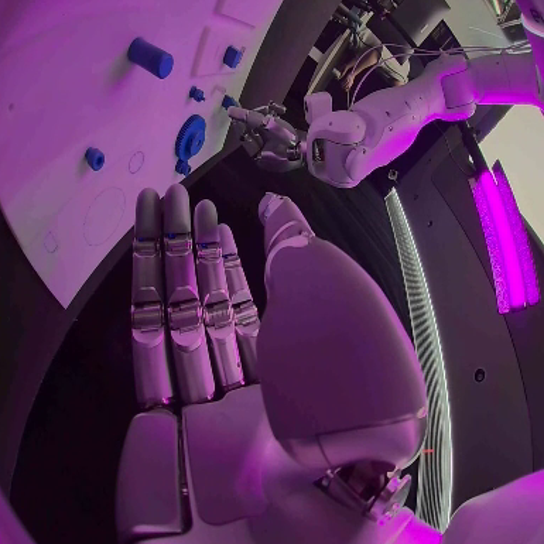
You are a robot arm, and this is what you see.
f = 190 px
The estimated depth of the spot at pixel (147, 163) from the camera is 0.6 feet.
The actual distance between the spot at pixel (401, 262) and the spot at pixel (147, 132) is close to 7.1 feet.
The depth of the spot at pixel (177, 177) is 0.9 feet.
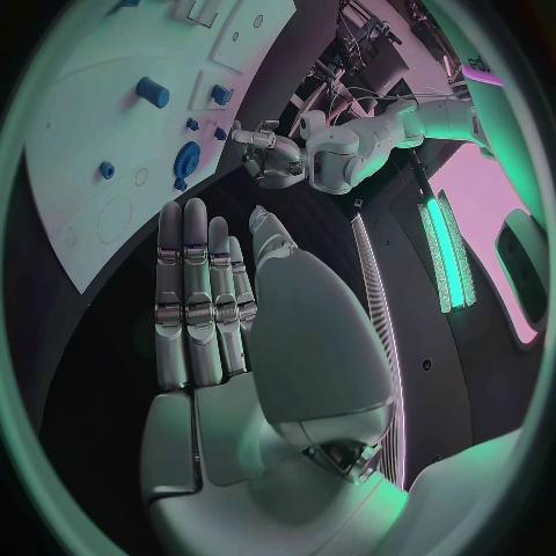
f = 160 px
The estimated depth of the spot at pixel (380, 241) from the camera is 5.9 feet.
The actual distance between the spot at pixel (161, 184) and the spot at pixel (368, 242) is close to 7.9 feet.
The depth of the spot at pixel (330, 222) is 6.3 feet.
